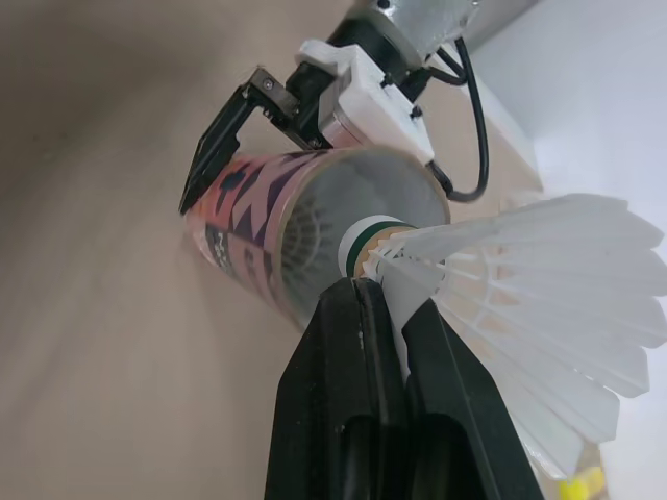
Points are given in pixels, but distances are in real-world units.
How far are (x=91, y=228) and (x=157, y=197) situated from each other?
0.138ft

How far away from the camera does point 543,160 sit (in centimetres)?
79.4

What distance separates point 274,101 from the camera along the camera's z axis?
0.639 feet

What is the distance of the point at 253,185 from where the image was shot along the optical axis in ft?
0.493

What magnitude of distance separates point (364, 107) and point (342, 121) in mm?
11

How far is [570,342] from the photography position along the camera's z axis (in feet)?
0.331

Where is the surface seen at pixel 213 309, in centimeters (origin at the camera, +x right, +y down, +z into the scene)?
(-7.0, 3.4, 23.3)

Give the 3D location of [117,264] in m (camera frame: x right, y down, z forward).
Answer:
(-0.111, 0.007, 0.206)

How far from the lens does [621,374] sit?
0.101 metres

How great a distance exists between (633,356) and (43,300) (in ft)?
0.714

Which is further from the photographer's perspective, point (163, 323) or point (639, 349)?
point (163, 323)

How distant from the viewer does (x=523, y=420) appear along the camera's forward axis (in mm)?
101

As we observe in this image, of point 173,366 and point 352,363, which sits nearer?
point 352,363

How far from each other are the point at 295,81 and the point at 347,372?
17.9 centimetres

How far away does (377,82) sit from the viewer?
0.186m

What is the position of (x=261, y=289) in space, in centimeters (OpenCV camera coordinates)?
(-2.4, 1.2, 13.4)

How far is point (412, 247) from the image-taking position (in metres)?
0.094

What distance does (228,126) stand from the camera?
196 mm

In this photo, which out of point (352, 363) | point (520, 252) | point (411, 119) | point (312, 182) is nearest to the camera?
point (352, 363)

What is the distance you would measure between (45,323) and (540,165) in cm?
83.7

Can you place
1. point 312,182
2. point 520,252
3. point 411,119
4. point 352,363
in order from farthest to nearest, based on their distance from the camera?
point 411,119 → point 312,182 → point 520,252 → point 352,363

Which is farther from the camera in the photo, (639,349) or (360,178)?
(360,178)
